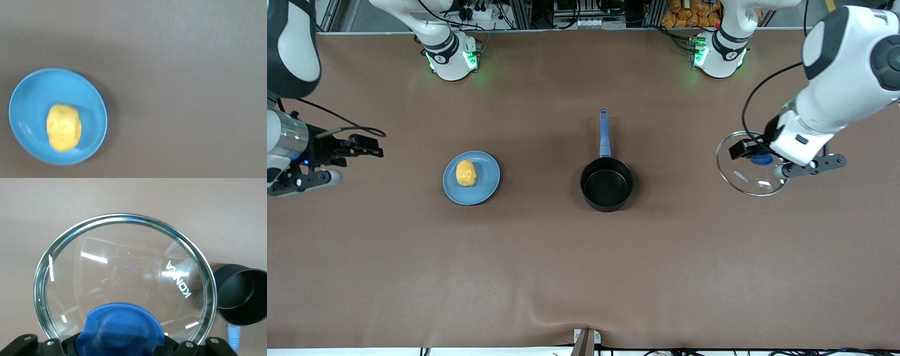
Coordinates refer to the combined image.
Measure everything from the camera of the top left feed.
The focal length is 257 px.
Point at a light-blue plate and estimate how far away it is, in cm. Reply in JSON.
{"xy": [29, 98], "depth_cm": 51.1}
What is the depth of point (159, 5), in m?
0.44
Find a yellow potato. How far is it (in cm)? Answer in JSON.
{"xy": [63, 127], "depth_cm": 47.1}
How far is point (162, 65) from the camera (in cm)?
47.0
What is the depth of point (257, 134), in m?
0.49
